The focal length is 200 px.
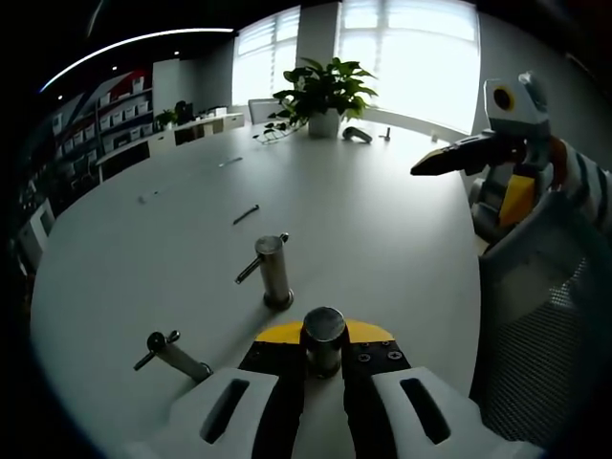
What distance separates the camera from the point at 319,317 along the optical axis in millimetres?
93

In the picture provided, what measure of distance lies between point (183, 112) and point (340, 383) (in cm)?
390.7

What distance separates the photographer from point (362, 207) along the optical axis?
313 mm

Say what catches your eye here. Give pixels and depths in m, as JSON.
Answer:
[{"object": "metal pin", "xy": [324, 330], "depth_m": 0.088}]

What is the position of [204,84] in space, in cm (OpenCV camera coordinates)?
(-287.5, -369.7, 335.7)

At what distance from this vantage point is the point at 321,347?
0.088 meters

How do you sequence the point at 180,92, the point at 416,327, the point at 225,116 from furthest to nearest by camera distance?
the point at 180,92 → the point at 225,116 → the point at 416,327

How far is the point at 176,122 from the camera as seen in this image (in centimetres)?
229.6

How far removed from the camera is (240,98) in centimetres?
312.2

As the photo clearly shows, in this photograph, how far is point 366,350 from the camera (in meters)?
0.076

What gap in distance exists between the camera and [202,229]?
0.243 m

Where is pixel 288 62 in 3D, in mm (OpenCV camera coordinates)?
(-501, -2658, 2277)

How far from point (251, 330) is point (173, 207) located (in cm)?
28.0

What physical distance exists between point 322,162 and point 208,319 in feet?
1.431

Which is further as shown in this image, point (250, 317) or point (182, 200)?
point (182, 200)

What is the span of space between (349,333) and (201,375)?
108 mm

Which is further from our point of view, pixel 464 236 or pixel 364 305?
pixel 464 236

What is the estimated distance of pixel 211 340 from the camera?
0.430 ft
